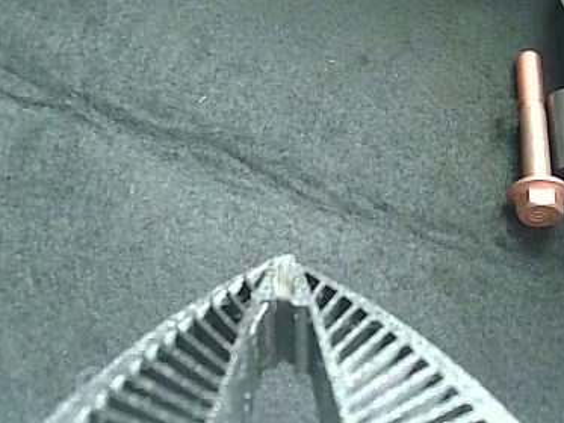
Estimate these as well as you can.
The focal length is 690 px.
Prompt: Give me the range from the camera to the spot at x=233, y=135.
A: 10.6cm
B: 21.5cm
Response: B

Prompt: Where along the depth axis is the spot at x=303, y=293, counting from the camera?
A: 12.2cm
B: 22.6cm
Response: A

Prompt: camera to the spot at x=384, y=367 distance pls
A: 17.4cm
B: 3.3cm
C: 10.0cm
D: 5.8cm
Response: C

